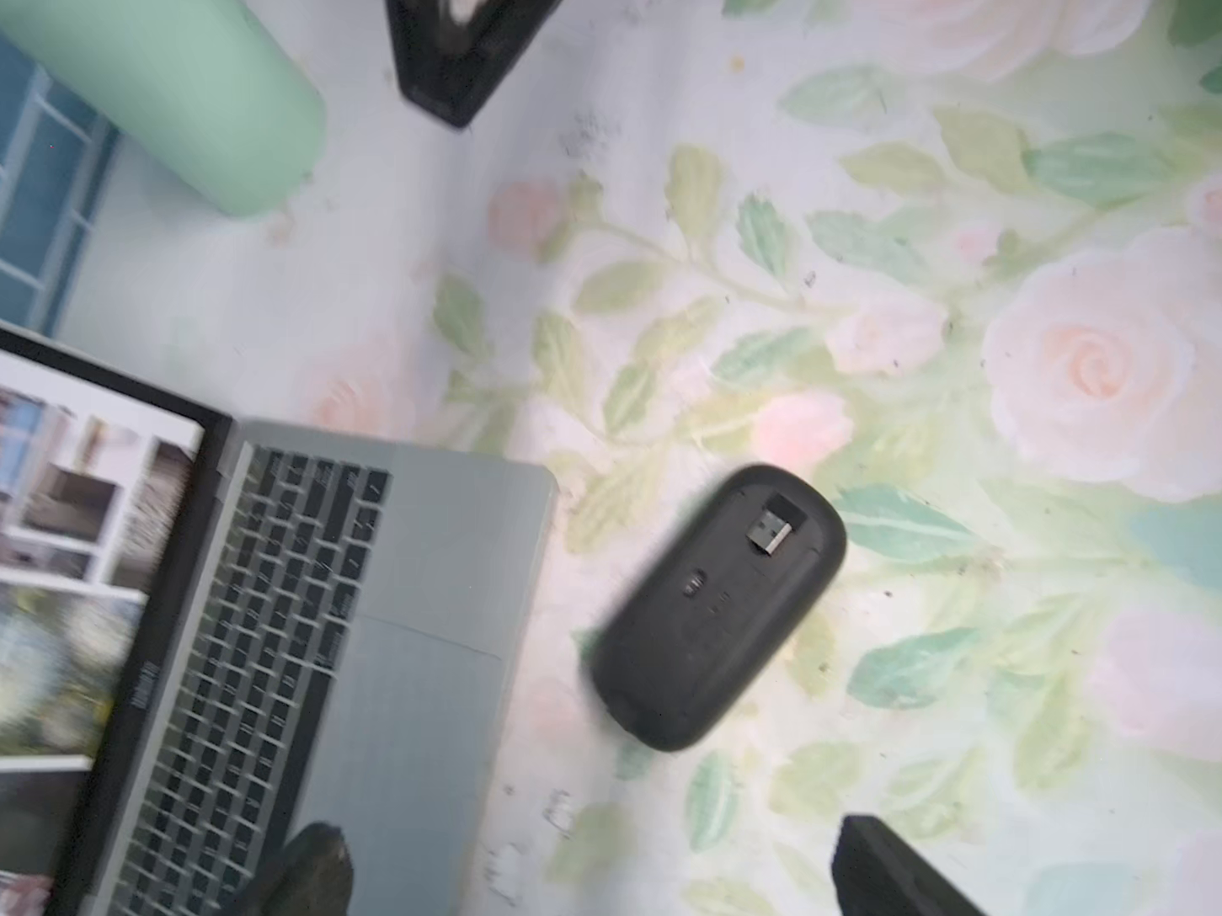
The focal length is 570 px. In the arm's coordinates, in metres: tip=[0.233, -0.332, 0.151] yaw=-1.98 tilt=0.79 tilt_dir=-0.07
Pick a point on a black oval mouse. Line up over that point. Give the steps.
Black oval mouse: pixel (719, 605)
Spot straight below the gripper: (700, 741)
Error right in the picture ≈ 0.011 m
Error up in the picture ≈ 0.046 m
Picture right, in the arm's axes = (cos(yaw), sin(yaw)) = (cos(-1.98), sin(-1.98)) = (-0.398, -0.917)
Picture up, in the arm's axes = (-sin(yaw), cos(yaw)) = (0.917, -0.398)
Move = error right × picture right + error up × picture up = 0.011 × (-0.398, -0.917) + 0.046 × (0.917, -0.398) = (0.038, -0.028) m
Target = tip + move = (0.233, -0.332) + (0.038, -0.028) = (0.271, -0.360) m
Distance to move = √(0.038² + (-0.028)²) = 0.047 m
Lined up before moving (within 0.02 m)? 0.047 ≥ 0.02, so no
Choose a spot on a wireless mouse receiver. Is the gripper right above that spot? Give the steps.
Wireless mouse receiver: pixel (776, 530)
Spot straight below the gripper: (700, 741)
Error right in the picture ≈ 0.033 m
Error up in the picture ≈ 0.071 m
Picture right, in the arm's axes = (cos(yaw), sin(yaw)) = (cos(-1.98), sin(-1.98)) = (-0.398, -0.917)
Picture up, in the arm's axes = (-sin(yaw), cos(yaw)) = (0.917, -0.398)
Move = error right × picture right + error up × picture up = 0.033 × (-0.398, -0.917) + 0.071 × (0.917, -0.398) = (0.052, -0.059) m
Target = tip + move = (0.233, -0.332) + (0.052, -0.059) = (0.285, -0.391) m
Distance to move = √(0.052² + (-0.059)²) = 0.079 m
Lined up (within 0.02 m)? 0.079 ≥ 0.02, so no
